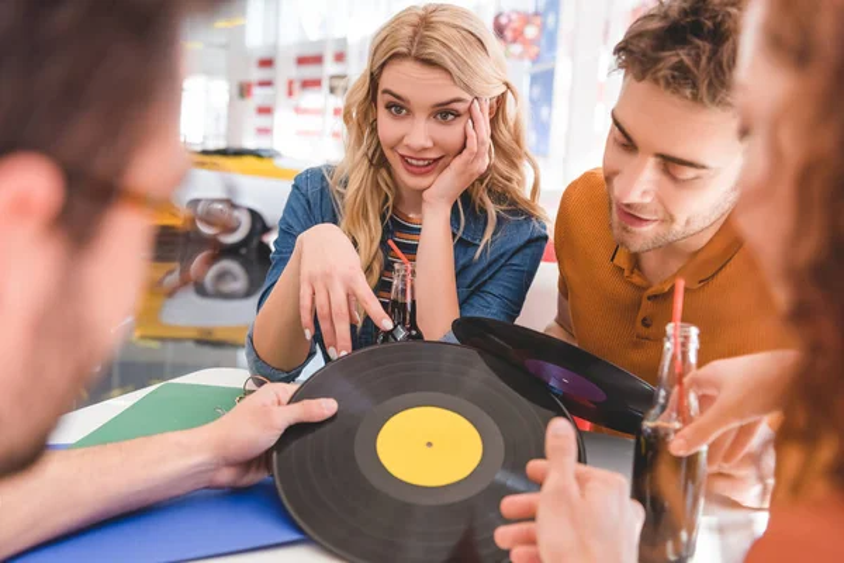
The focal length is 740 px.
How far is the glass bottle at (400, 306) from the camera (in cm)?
102.5
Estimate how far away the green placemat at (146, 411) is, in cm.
95.9
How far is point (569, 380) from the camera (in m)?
0.778
